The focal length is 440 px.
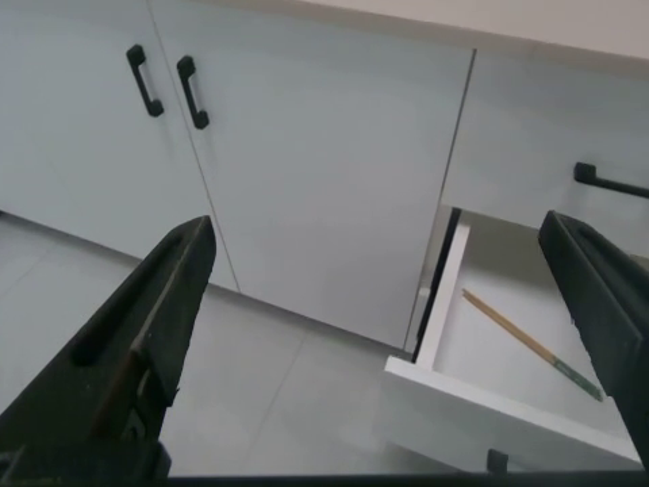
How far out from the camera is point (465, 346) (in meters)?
0.630

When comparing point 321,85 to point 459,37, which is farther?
point 321,85

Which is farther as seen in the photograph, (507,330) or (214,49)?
(507,330)

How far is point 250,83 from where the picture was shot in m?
0.555

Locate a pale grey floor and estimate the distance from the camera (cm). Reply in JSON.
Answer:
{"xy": [281, 406], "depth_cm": 92.4}

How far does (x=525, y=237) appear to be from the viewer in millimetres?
747

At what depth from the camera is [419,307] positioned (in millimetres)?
765

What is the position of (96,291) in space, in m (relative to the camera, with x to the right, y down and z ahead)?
(-0.563, 0.119, 1.115)

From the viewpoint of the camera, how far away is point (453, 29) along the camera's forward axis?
403mm

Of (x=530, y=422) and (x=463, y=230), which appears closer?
(x=530, y=422)

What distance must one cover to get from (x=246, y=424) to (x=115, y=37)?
28.33 inches

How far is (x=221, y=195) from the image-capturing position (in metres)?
0.747

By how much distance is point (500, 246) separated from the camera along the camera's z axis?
739mm

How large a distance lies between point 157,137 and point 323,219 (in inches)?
11.34

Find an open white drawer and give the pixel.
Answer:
(498, 387)

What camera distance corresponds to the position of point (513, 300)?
0.676 m

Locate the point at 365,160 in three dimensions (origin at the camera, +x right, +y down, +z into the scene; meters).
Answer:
(0.053, -0.108, 0.575)

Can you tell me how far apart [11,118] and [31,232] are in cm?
50.7

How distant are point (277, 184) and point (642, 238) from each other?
0.487 metres
